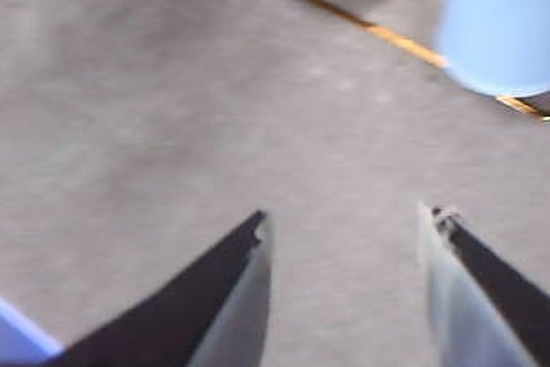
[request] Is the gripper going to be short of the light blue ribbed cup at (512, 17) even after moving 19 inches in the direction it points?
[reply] nope
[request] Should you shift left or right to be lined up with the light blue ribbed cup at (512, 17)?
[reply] right
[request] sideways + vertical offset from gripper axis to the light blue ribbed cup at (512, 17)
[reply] right 3.1 inches, down 1.2 inches
